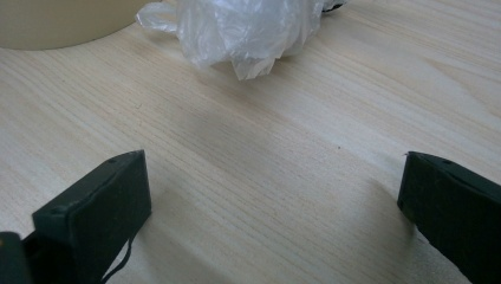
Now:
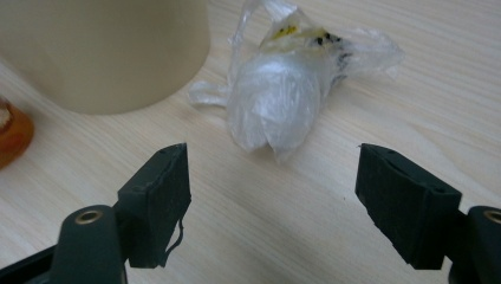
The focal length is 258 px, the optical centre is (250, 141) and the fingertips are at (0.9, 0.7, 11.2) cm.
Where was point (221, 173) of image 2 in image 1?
[179, 116]
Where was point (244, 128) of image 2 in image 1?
[196, 38]
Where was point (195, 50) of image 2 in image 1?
out of view
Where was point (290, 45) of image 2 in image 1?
out of view
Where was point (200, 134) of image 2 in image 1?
[155, 71]
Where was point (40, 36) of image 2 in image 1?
out of view
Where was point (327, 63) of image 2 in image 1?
out of view
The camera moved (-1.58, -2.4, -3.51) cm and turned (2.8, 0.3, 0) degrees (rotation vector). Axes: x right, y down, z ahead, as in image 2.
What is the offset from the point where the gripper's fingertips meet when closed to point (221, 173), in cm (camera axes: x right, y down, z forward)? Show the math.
Same point in image 1: (179, 116)
Lens distortion: small
With the camera's turn undone = (179, 116) rotated by (-2.8, -0.3, 0) degrees = (178, 129)
Parallax in y = 129 - 173 = -44 px
Pixels from centre = 129 - 141 = -12 px
Depth = (focal length × move down - pixels from centre × move ahead) / parallax = (258 × (-2.4) - (-12) × (-3.51)) / (-44) = (-619.2 - 42.12) / (-44) = -661.32 / (-44) = 15.0 cm
Right of the camera = (x - centre x) × depth / focal length = (221 - 250) × 15.0 / 258 = -1.7 cm
Down from the camera = (y - centre y) × depth / focal length = (173 - 141) × 15.0 / 258 = 1.9 cm
Offset = (right, down, depth) - fingertips = (-1.7, 1.9, 15.0) - (0.9, 0.7, 11.2) = (-2.6, 1.2, 3.8) cm
If I closed now, would that point be between the fingertips? no
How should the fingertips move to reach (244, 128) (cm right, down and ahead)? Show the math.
Same point in image 1: (196, 38)
Lens distortion: small
With the camera's turn undone = (196, 38) rotated by (-2.8, -0.3, 0) degrees = (196, 52)
Parallax in y = 52 - 128 = -76 px
Pixels from centre = 52 - 141 = -89 px
Depth = (focal length × move down - pixels from centre × move ahead) / parallax = (258 × (-2.4) - (-89) × (-3.51)) / (-76) = (-619.2 - 312.39) / (-76) = -931.59 / (-76) = 12.3 cm
Right of the camera = (x - centre x) × depth / focal length = (244 - 250) × 12.3 / 258 = -0.3 cm
Down from the camera = (y - centre y) × depth / focal length = (128 - 141) × 12.3 / 258 = -0.6 cm
Offset = (right, down, depth) - fingertips = (-0.3, -0.6, 12.3) - (0.9, 0.7, 11.2) = (-1.2, -1.3, 1.1) cm
If I closed now, would that point be between the fingertips? maybe
